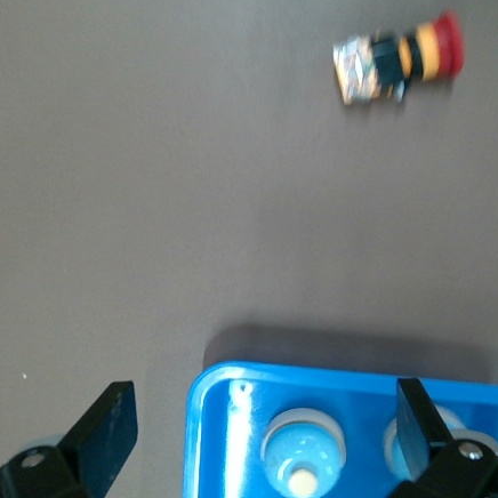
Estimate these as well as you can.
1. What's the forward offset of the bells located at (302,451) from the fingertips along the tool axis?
5.2 inches from the fingertips.
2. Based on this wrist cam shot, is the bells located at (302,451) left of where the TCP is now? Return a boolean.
false
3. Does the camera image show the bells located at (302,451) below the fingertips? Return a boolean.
True.
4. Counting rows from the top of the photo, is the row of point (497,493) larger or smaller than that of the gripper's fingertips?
The row number is larger for point (497,493).
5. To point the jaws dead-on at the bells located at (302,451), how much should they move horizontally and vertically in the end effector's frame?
Go 0.7 inches right and 4.5 inches down.
